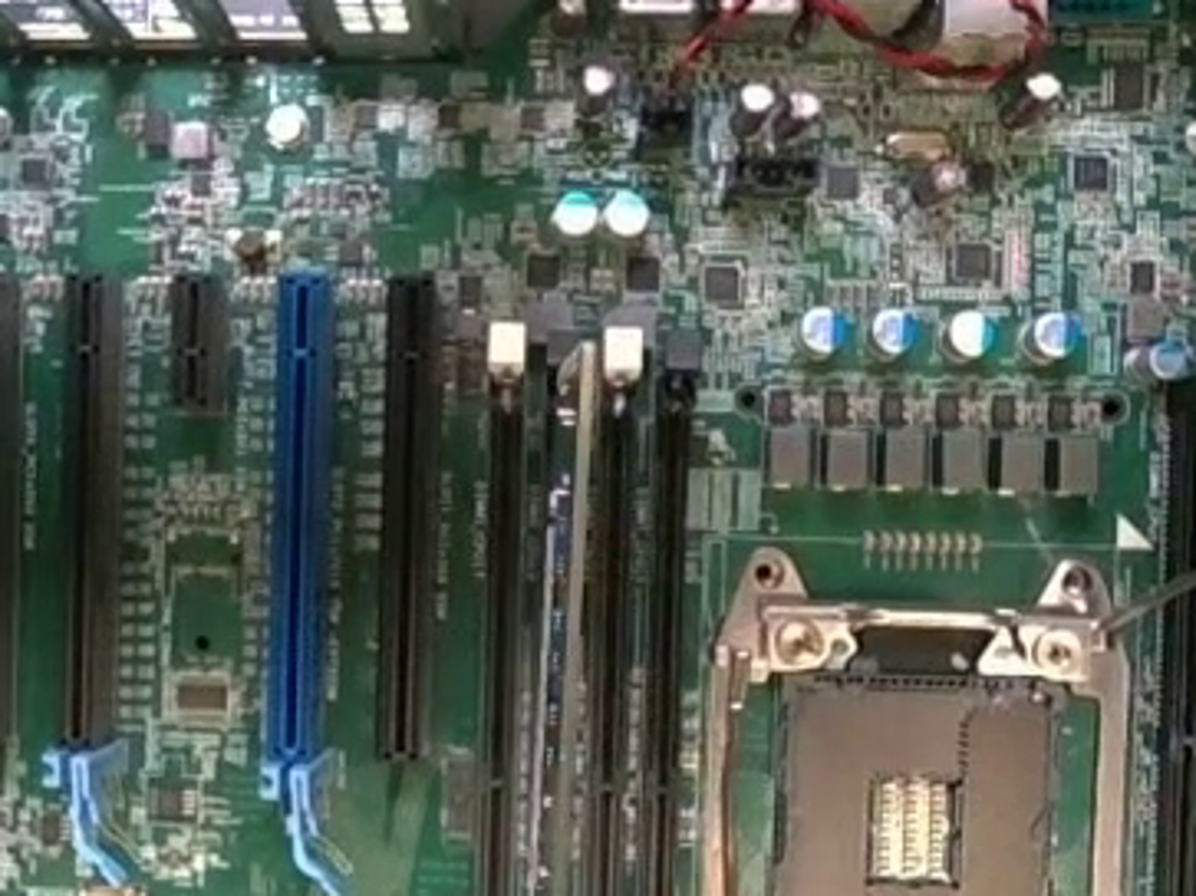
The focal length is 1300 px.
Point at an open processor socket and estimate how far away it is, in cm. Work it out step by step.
Pixel: (920, 821)
Edge pixels: (704, 836), (1122, 846)
Size in the image = √((1122 - 704)² + (846 - 836)²) = 418 px
Real size ≈ 7.7 cm
Depth = focal length · real size / size in the image = 1300 · 7.7 / 418 = 23.9 cm
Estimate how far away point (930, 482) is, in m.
0.240
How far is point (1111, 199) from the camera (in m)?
0.238
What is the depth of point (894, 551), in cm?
24.2
